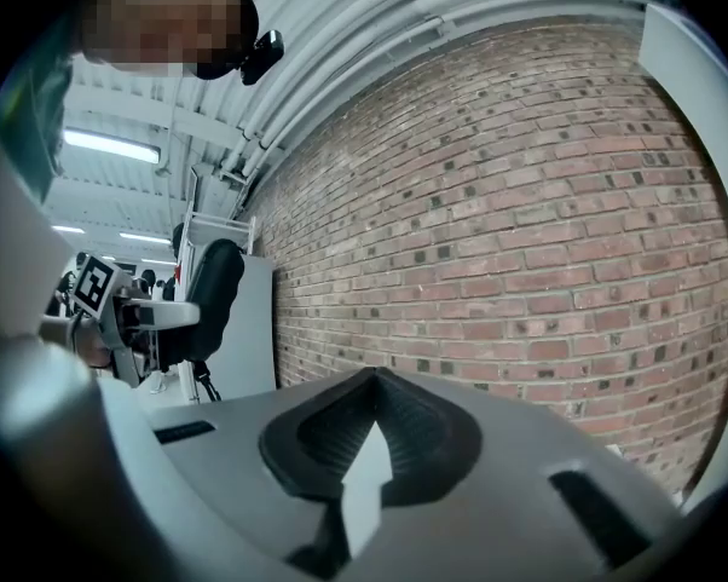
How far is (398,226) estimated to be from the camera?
0.625 metres

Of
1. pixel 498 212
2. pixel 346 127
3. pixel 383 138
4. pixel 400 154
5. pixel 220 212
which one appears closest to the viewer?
pixel 498 212

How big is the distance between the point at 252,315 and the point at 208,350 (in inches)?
38.98

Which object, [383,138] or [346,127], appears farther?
[346,127]

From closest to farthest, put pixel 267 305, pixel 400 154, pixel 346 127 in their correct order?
pixel 400 154, pixel 346 127, pixel 267 305

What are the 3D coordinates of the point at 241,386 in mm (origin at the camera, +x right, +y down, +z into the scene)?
(-762, 597, 958)

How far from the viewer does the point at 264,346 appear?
1097 mm

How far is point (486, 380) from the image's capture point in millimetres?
425

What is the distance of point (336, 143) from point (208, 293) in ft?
3.755

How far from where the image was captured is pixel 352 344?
756mm

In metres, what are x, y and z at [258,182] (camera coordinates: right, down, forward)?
(-1.406, -1.404, 1.987)

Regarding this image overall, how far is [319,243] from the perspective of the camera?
0.935 m

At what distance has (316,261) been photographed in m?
0.946

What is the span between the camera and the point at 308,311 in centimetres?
97.6

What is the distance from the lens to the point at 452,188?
495 millimetres

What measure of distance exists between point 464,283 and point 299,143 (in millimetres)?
1725

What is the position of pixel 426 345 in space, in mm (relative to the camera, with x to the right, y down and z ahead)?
(196, 174, 550)

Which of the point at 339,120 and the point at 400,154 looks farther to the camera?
the point at 339,120

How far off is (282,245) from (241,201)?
1566 millimetres

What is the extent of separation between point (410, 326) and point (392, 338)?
0.282 feet

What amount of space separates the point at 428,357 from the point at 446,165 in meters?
0.642

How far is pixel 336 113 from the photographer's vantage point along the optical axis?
95.4 centimetres

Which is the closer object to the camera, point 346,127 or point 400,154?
point 400,154
